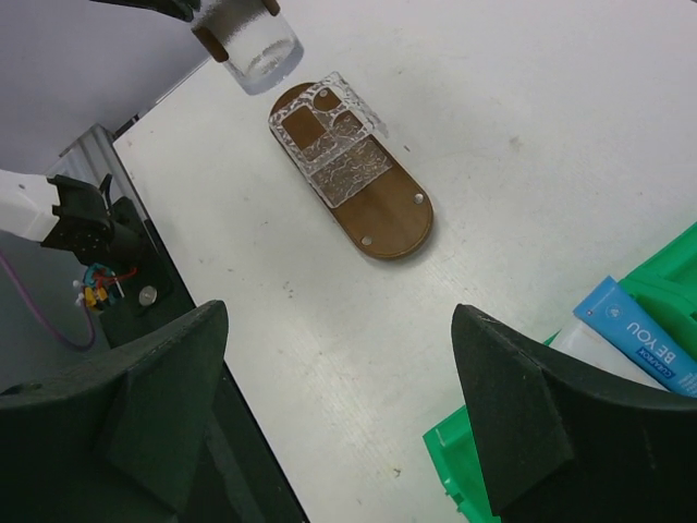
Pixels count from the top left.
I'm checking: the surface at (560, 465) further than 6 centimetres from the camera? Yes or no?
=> yes
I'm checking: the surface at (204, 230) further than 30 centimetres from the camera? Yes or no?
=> yes
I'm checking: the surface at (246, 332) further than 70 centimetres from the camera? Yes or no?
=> no
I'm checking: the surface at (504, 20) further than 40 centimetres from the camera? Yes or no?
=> yes
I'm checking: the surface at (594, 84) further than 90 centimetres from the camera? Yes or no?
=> no
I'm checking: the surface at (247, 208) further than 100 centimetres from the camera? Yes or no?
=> no
